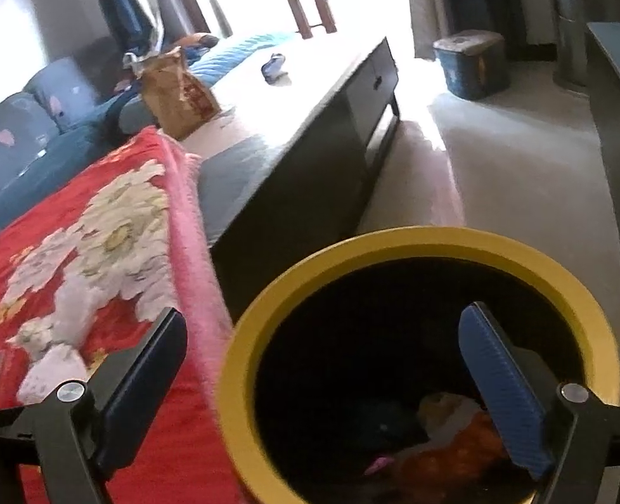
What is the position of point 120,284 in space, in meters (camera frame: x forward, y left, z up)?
(0.320, 0.168, -0.032)

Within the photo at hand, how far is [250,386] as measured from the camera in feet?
0.83

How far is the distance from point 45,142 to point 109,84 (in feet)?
2.30

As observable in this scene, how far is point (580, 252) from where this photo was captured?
31.42 inches

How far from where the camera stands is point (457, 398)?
0.39 metres

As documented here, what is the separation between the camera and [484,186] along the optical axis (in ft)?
3.62

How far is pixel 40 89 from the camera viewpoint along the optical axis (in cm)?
220.3

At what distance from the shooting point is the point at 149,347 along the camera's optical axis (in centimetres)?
8.9

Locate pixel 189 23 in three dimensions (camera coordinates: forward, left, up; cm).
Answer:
(239.2, 89.4, 163.5)

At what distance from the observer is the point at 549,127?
1.18 meters

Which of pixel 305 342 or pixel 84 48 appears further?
pixel 84 48

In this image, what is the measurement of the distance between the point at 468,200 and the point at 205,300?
95.6cm

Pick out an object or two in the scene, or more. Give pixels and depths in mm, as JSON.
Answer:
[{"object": "yellow-rimmed black bin", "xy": [419, 247], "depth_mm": 324}, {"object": "brown paper bag", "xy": [179, 88], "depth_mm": 1005}, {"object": "low dark cabinet", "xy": [318, 126], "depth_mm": 874}]

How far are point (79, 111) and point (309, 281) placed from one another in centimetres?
288.9

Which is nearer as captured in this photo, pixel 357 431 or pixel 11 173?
pixel 357 431

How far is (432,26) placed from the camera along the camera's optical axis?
1.61 meters

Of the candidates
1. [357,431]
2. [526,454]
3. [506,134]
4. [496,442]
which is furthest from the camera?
[506,134]

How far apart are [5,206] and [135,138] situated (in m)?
1.58
